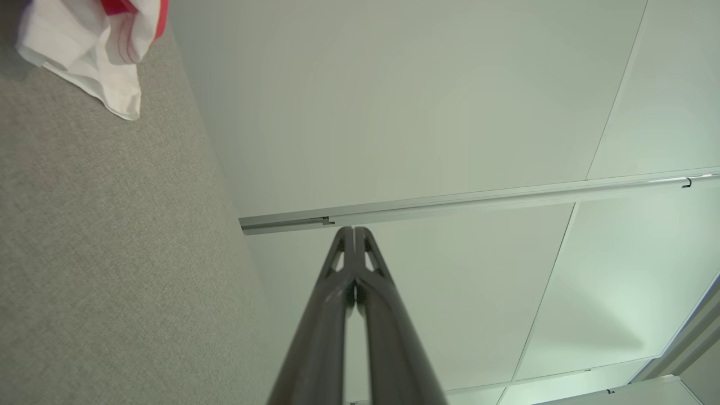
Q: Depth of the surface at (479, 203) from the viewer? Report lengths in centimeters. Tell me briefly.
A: About 68.9 cm from the camera.
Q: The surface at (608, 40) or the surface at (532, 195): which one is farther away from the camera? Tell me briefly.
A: The surface at (532, 195) is more distant.
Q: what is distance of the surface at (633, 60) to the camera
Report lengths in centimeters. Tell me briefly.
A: Close to 53.7 cm.
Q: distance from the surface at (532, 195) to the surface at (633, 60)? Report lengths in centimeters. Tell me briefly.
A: Close to 33.8 cm.
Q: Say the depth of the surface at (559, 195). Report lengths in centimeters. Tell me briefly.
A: The surface at (559, 195) sits about 68.4 cm away.
